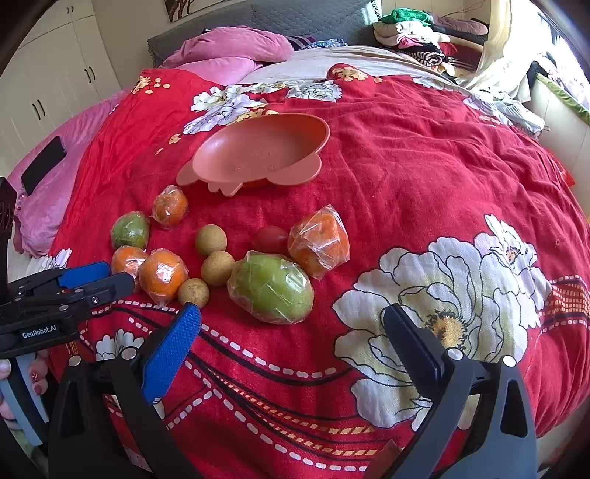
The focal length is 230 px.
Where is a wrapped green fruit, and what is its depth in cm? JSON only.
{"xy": [271, 289], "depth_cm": 12.1}
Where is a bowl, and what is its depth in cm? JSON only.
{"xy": [257, 153], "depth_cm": 24.8}
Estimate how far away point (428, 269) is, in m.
0.120
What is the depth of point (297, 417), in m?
0.099
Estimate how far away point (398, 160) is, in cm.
18.7
